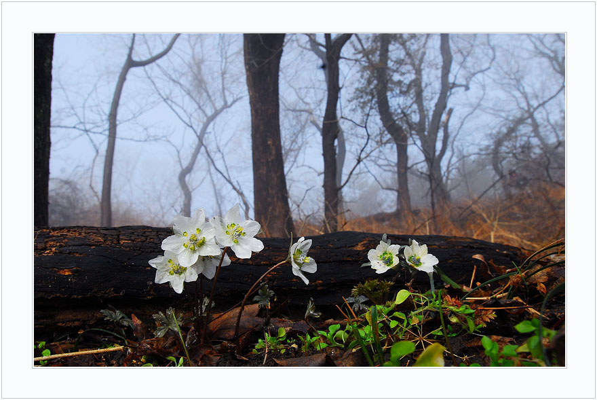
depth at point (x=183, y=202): 3.69 m
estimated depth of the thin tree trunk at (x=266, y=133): 2.87 m
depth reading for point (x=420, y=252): 1.13 m
